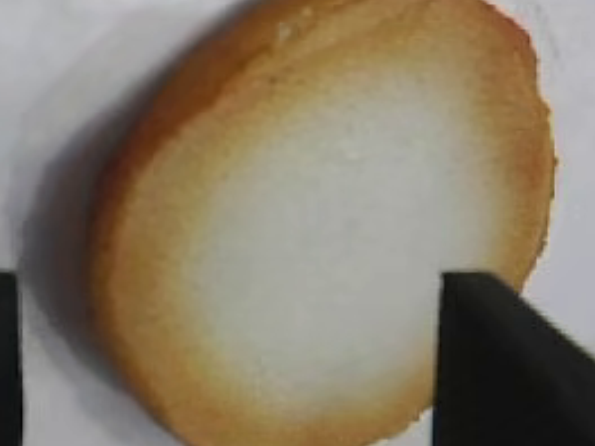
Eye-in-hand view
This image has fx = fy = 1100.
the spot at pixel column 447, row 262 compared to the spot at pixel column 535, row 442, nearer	spot at pixel column 535, row 442
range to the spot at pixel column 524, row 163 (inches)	8.7
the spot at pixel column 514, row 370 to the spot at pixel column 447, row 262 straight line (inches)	5.0
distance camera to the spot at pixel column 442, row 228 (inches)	8.6
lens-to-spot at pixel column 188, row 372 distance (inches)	7.9
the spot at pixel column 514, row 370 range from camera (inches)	3.8
